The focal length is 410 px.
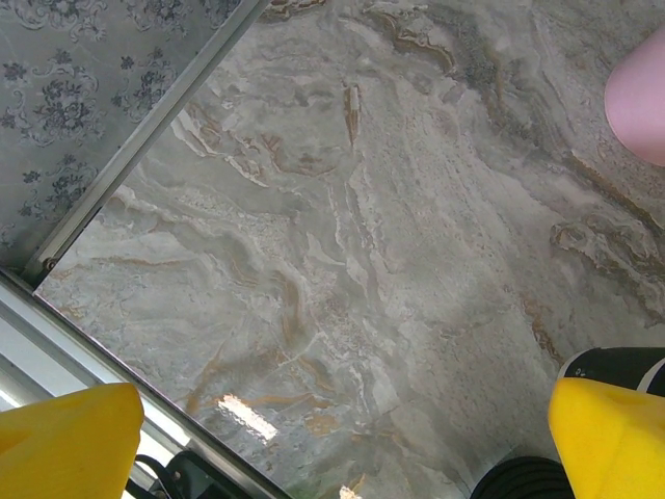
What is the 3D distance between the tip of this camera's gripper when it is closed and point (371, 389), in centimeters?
21.8

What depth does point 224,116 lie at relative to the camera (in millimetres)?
329

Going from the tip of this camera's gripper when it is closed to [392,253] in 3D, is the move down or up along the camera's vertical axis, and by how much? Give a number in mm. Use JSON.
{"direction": "up", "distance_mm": 33}

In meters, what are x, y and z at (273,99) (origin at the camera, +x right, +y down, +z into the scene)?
(-0.052, -0.122, 0.330)

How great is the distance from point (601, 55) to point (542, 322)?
0.225 meters

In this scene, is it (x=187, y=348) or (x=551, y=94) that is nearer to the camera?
(x=187, y=348)

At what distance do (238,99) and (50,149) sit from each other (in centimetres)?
14.9

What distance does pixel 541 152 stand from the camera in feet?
1.054

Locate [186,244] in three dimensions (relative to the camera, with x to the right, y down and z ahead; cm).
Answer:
(-11.7, -0.4, 31.5)

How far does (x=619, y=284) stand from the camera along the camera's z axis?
0.306m

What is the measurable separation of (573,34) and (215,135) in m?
0.306

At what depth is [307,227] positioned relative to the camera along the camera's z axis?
31.6cm

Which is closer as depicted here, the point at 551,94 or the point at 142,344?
the point at 142,344

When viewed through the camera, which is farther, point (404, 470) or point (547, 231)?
point (547, 231)

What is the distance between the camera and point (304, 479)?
291 millimetres

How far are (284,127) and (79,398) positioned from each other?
277 millimetres

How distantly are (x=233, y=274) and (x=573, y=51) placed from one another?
0.330 m

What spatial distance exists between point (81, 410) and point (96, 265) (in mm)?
276

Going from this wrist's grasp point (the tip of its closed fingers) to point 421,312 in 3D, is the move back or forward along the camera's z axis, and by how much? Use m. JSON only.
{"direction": "forward", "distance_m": 0.213}

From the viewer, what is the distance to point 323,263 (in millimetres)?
312

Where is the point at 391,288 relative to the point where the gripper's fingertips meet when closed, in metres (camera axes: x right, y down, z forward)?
(0.039, -0.006, 0.216)

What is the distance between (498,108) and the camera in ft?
1.071

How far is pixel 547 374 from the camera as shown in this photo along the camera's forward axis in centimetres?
29.8

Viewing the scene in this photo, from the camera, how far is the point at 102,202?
0.326 metres

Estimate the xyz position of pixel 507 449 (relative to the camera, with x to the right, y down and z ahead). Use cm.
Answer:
(12.3, 14.4, 29.2)
